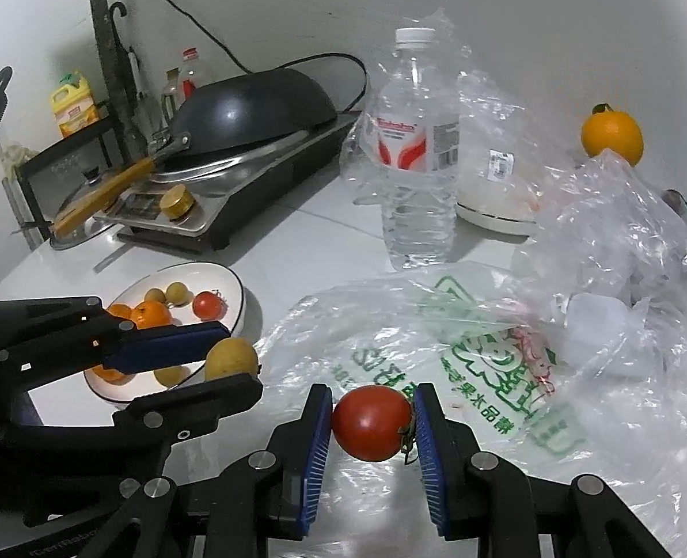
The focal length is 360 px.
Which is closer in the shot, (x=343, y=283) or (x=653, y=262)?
(x=653, y=262)

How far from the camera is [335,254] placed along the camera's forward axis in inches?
15.30

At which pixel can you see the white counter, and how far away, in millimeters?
(319, 223), 451 millimeters

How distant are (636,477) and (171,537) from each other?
24.4 cm

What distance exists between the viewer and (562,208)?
21.1 cm

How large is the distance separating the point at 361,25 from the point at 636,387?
0.672m

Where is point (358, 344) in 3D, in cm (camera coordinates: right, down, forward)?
(1.1, 5.0, 26.6)

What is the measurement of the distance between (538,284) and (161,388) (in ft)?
0.991

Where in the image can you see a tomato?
(372,423)

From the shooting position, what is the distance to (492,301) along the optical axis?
0.229m

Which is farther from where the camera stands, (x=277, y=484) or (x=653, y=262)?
(x=653, y=262)

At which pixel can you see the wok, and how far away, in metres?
(254, 113), 0.471 metres

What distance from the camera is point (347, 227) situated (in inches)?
16.96

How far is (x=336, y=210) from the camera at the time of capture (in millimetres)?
471

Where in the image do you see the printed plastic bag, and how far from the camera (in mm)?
(491, 360), 248 mm

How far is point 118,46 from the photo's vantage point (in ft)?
2.609

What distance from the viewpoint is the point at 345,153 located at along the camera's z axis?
0.426 meters

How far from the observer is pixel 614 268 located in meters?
0.185

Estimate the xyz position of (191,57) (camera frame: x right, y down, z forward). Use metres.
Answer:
(-0.348, -0.498, 0.628)

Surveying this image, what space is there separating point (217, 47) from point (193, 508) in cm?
93.2

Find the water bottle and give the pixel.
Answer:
(419, 154)

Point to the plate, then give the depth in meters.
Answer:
(238,304), 0.298 meters

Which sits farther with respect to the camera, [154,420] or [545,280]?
[545,280]
